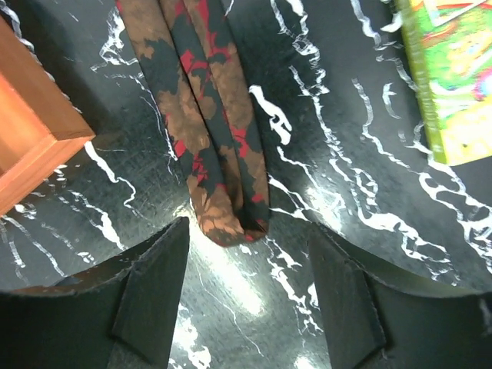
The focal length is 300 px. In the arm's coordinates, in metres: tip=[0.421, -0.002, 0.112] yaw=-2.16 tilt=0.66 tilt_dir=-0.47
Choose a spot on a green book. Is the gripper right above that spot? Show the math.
Green book: at (447, 32)
Spot straight below the gripper: (258, 185)
Offset right in the image ≈ 0.124 m
Offset up in the image ≈ 0.107 m
Image right, in the arm's axes = (cos(yaw), sin(yaw)) = (cos(-2.16), sin(-2.16)) = (-0.556, -0.831)
Image up, in the arm's axes = (-sin(yaw), cos(yaw)) = (0.831, -0.556)
Move = offset right × image right + offset up × image up = 0.124 × (-0.556, -0.831) + 0.107 × (0.831, -0.556) = (0.020, -0.163) m
Goal = tip + move = (0.421, -0.002) + (0.020, -0.163) = (0.441, -0.165) m
Length of the move = √(0.020² + (-0.163)²) = 0.164 m
Lined up (within 0.02 m)? 0.164 ≥ 0.02, so no
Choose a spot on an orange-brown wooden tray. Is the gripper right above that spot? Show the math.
Orange-brown wooden tray: at (43, 131)
Spot straight below the gripper: (258, 185)
Offset right in the image ≈ -0.143 m
Offset up in the image ≈ 0.048 m
Image right, in the arm's axes = (cos(yaw), sin(yaw)) = (cos(-2.16), sin(-2.16)) = (-0.556, -0.831)
Image up, in the arm's axes = (-sin(yaw), cos(yaw)) = (0.831, -0.556)
Move = offset right × image right + offset up × image up = -0.143 × (-0.556, -0.831) + 0.048 × (0.831, -0.556) = (0.119, 0.092) m
Goal = tip + move = (0.421, -0.002) + (0.119, 0.092) = (0.540, 0.090) m
Length of the move = √(0.119² + 0.092²) = 0.150 m
Lined up (within 0.02 m)? 0.150 ≥ 0.02, so no
